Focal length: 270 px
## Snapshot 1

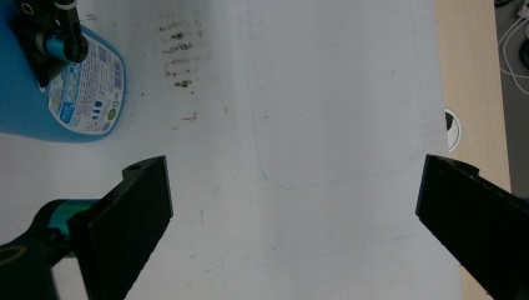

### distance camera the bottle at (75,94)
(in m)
0.181 meters

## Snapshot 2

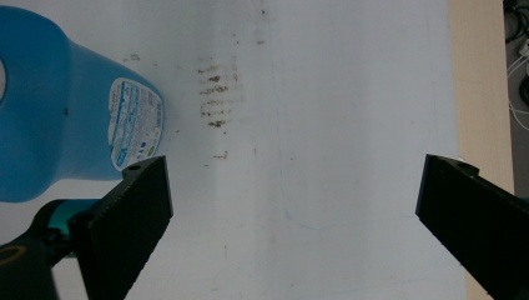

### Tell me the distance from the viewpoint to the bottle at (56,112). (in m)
0.112 meters

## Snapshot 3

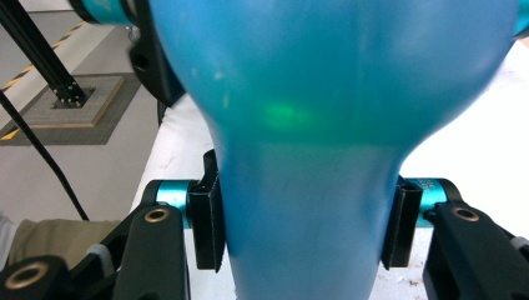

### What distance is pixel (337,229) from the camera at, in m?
0.068 meters

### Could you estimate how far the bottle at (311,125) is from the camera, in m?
0.051 meters

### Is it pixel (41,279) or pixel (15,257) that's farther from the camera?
Pixel (15,257)

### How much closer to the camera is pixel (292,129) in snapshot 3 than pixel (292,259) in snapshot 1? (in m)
0.224 meters

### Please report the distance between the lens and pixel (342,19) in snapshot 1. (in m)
0.273 meters

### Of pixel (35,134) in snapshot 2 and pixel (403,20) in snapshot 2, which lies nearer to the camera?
Pixel (35,134) in snapshot 2

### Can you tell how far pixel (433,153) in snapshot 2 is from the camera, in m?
0.301 meters

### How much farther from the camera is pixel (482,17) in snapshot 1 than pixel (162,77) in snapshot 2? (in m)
0.042 meters

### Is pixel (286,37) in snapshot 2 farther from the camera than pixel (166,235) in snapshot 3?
Yep

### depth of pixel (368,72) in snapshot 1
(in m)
0.277 meters

